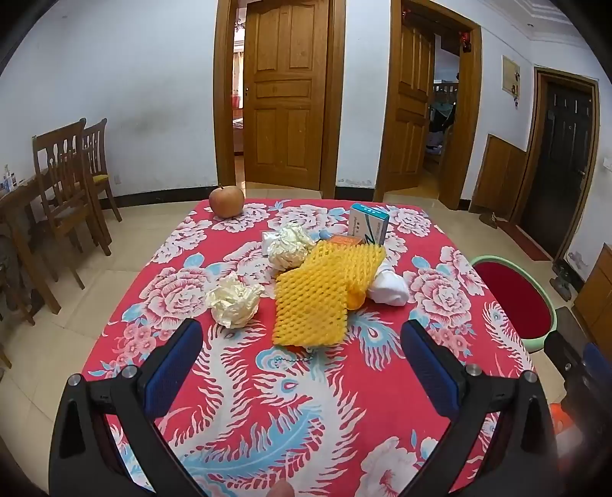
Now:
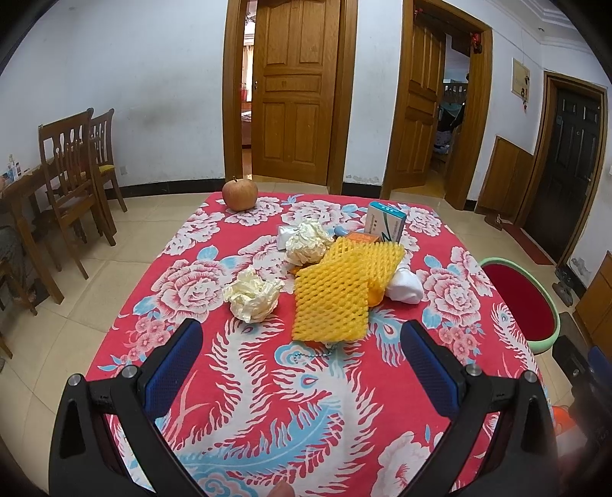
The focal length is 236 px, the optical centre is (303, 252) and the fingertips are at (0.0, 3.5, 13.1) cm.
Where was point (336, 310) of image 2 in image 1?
[315, 314]
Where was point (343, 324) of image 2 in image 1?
[321, 328]
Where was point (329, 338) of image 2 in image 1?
[307, 342]
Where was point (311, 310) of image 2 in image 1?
[290, 314]
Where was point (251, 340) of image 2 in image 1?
[233, 345]
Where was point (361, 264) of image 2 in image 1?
[339, 267]
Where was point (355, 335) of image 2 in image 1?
[333, 339]
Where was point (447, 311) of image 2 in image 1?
[435, 312]
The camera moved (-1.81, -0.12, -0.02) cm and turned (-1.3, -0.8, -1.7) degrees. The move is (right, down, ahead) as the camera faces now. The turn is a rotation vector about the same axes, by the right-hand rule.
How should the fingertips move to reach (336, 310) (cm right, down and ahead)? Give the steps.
In image 1: (315, 314)
Lens distortion: small
Without the rotation = (315, 314) rotated by (1.3, 0.8, 1.7) degrees = (316, 309)
Shift in x = 316 - 336 = -20 px
Pixels from centre = 316 - 303 = 13 px
Depth = (focal length * move right - pixels from centre * move ahead) / shift = (236 * (-1.81) - 13 * (-0.02)) / (-20) = (-427.16 - (-0.26)) / (-20) = -426.9 / (-20) = 21.3 cm
Right of the camera: about 3.1 cm
Down from the camera: about 5.4 cm
From the fingertips = (right, down, depth) - fingertips = (3.1, 5.4, 21.3) - (0.0, 3.5, 13.1) = (3.1, 1.9, 8.2) cm
Between the fingers? no
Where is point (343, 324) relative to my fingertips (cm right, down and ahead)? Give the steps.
In image 1: (321, 328)
Lens distortion: small
Without the rotation = (321, 328) rotated by (1.3, 0.8, 1.7) degrees = (322, 323)
Shift in x = 322 - 343 = -21 px
Pixels from centre = 322 - 303 = 19 px
Depth = (focal length * move right - pixels from centre * move ahead) / shift = (236 * (-1.81) - 19 * (-0.02)) / (-21) = (-427.16 - (-0.38)) / (-21) = -426.78 / (-21) = 20.3 cm
Right of the camera: about 3.6 cm
Down from the camera: about 6.5 cm
From the fingertips = (right, down, depth) - fingertips = (3.6, 6.5, 20.3) - (0.0, 3.5, 13.1) = (3.6, 3.0, 7.2) cm
Between the fingers? no
